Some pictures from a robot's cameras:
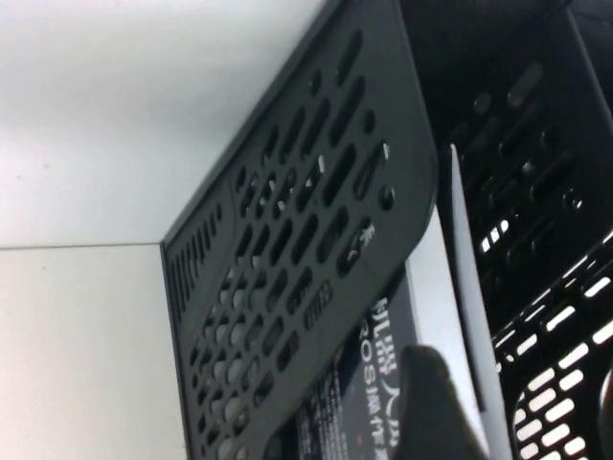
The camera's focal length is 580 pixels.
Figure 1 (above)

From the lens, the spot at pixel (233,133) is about 0.289 metres away.
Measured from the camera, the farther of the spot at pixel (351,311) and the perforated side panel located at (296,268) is the perforated side panel located at (296,268).
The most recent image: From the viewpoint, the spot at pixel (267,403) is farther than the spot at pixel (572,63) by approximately 0.051 metres.
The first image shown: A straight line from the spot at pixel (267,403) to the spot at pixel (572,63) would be 0.183 metres long.
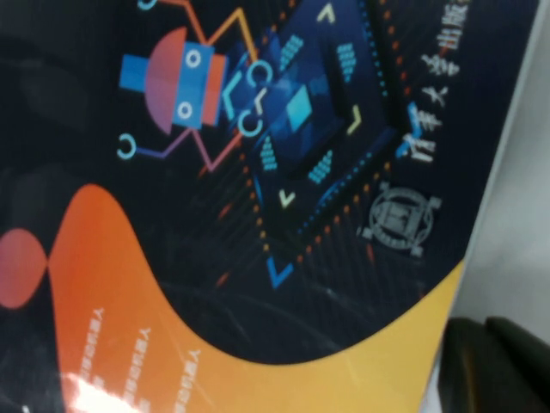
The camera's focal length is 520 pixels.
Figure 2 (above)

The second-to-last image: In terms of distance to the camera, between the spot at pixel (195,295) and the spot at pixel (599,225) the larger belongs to the spot at pixel (195,295).
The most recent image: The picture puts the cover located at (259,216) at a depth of 0.124 metres.
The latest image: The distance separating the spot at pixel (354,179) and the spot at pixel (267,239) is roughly 0.026 metres.
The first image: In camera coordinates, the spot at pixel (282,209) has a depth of 0.251 metres.
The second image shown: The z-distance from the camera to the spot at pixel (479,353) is 0.098 metres.
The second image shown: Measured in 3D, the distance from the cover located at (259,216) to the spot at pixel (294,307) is 0.023 metres.
